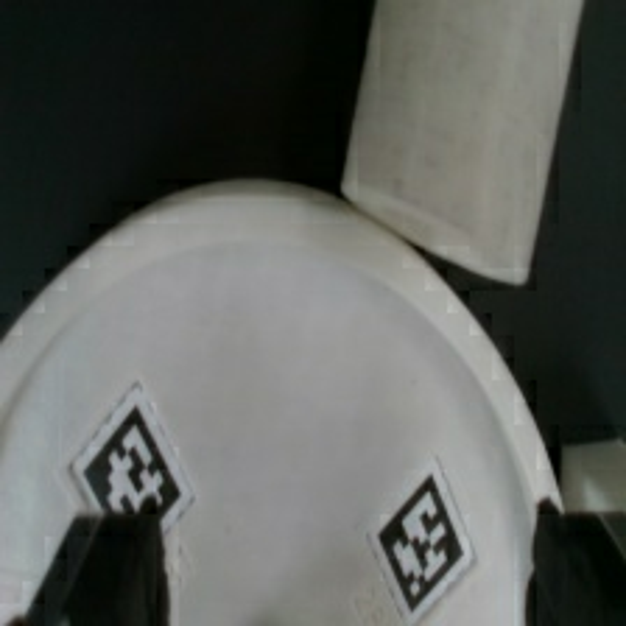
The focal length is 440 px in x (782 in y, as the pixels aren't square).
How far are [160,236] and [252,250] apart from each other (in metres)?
0.02

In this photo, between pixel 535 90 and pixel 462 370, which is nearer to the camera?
pixel 535 90

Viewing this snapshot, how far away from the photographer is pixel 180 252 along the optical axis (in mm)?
117

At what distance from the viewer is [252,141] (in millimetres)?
121

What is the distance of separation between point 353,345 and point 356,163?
4.4 centimetres

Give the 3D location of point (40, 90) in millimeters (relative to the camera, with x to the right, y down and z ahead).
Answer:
(-72, -32, 115)

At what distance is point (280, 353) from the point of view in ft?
0.42

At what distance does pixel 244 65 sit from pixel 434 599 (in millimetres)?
108

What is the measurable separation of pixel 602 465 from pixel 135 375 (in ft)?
0.47

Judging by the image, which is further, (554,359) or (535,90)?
(554,359)

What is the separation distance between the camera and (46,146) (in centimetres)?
11.8

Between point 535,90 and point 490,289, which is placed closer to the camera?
point 535,90

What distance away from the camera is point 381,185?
0.276ft

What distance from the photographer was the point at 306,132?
0.12 m

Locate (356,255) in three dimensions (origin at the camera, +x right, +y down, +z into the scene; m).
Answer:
(0.009, -0.007, 0.108)

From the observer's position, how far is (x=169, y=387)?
0.13 metres

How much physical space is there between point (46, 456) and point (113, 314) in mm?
32

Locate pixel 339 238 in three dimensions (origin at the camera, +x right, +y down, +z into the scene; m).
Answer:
(0.005, -0.009, 0.107)

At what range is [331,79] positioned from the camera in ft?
0.39

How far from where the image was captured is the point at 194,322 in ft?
0.41
